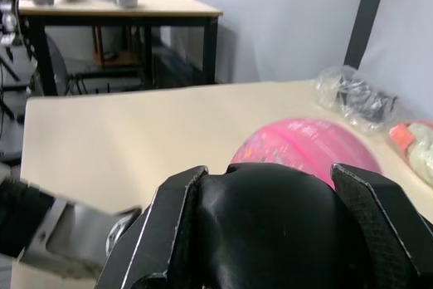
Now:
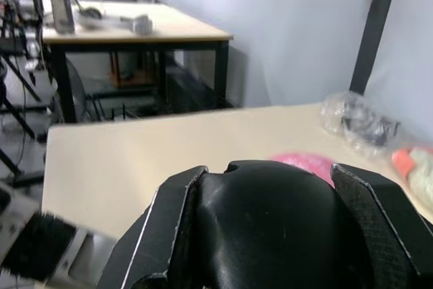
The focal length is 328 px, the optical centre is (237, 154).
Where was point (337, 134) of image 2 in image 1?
[332, 109]
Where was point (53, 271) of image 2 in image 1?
[28, 245]
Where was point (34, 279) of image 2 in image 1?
[7, 255]
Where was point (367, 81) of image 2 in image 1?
[361, 57]
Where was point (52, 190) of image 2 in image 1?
[30, 164]
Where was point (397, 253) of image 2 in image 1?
on the gripper
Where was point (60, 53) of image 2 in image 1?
[38, 26]
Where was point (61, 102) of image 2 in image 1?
[41, 79]
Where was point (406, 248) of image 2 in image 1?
on the gripper
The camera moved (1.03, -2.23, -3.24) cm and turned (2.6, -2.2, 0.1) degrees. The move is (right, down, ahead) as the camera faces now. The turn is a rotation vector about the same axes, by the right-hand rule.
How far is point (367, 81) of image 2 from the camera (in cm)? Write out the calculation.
Same point in image 1: (361, 57)
Lens distortion: small
With the camera's turn undone = (361, 57) rotated by (-2.6, 2.2, -0.1) degrees = (374, 71)
Disparity in y = 71 - 81 = -10 px
Pixels from centre = 71 - 154 = -83 px
Depth = (focal length × move down - pixels from centre × move ahead) / disparity = (328 × (-2.23) - (-83) × (-3.24)) / (-10) = (-731.44 - 268.92) / (-10) = -1000.36 / (-10) = 100.0 cm
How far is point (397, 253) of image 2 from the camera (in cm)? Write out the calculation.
Same point in image 1: it moves with the camera, so can't triangulate
Depth ≈ 6.1 cm
